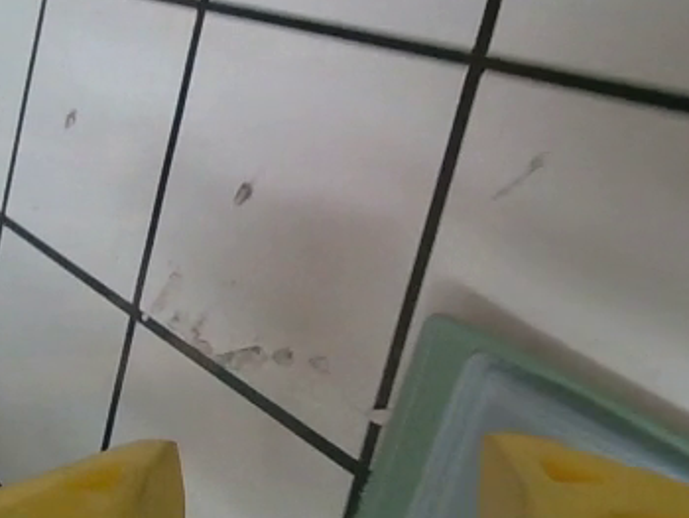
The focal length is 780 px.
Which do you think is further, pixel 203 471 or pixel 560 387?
pixel 203 471

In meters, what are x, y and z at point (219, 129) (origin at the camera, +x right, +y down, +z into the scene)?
(-0.037, -0.038, 0.224)

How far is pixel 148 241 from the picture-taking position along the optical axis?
0.810 feet

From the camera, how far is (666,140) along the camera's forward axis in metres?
0.144

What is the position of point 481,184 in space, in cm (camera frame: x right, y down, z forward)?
(2.9, -1.6, 16.9)

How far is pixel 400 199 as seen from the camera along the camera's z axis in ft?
0.599

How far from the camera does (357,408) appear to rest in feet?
0.630

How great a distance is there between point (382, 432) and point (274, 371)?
37mm

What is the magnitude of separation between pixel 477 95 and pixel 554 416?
6.8cm

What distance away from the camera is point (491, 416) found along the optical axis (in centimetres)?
16.2

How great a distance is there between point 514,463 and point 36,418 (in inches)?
9.93

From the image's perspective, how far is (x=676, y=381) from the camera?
14.4 cm

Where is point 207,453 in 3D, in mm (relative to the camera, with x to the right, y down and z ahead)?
(-40, 56, 228)

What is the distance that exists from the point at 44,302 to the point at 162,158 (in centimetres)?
8.7

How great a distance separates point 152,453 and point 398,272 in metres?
0.105

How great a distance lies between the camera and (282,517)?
20.9cm

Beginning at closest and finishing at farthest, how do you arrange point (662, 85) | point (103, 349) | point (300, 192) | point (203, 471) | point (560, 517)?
point (560, 517) < point (662, 85) < point (300, 192) < point (203, 471) < point (103, 349)

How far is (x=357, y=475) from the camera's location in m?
0.192

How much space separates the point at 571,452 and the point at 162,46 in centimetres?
19.8

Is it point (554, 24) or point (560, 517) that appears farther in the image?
point (554, 24)

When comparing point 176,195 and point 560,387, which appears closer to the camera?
point 560,387

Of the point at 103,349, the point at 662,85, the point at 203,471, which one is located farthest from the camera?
the point at 103,349

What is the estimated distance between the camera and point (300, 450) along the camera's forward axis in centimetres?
20.4
